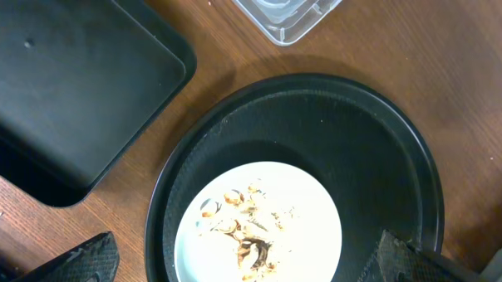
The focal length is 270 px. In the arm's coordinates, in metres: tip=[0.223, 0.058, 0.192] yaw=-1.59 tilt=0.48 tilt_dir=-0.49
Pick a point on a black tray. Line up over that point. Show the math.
Black tray: pixel (90, 65)
Going straight down, the gripper lands at: (206, 175)
Gap right in the picture ≈ -0.113 m
Gap up in the picture ≈ 0.110 m
Picture right, in the arm's axes = (cos(yaw), sin(yaw)) = (cos(-1.59), sin(-1.59)) = (-0.019, -1.000)
Picture up, in the arm's axes = (-sin(yaw), cos(yaw)) = (1.000, -0.019)
Move = gap right * picture right + gap up * picture up = -0.113 * (-0.019, -1.000) + 0.110 * (1.000, -0.019) = (0.112, 0.111) m
Target = tip + move = (0.223, 0.058) + (0.112, 0.111) = (0.335, 0.169) m
Distance to move = sqrt(0.112^2 + 0.111^2) = 0.158 m
Lined up already (within 0.02 m)? 0.158 >= 0.02, so no
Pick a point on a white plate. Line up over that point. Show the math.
White plate: pixel (204, 264)
Going straight down, the gripper lands at: (206, 175)
Gap right in the picture ≈ -0.001 m
Gap up in the picture ≈ -0.099 m
Picture right, in the arm's axes = (cos(yaw), sin(yaw)) = (cos(-1.59), sin(-1.59)) = (-0.019, -1.000)
Picture up, in the arm's axes = (-sin(yaw), cos(yaw)) = (1.000, -0.019)
Move = gap right * picture right + gap up * picture up = -0.001 * (-0.019, -1.000) + (-0.099) * (1.000, -0.019) = (-0.099, 0.003) m
Target = tip + move = (0.223, 0.058) + (-0.099, 0.003) = (0.124, 0.061) m
Distance to move = sqrt((-0.099)^2 + 0.003^2) = 0.099 m
Lined up already (within 0.02 m)? 0.099 >= 0.02, so no
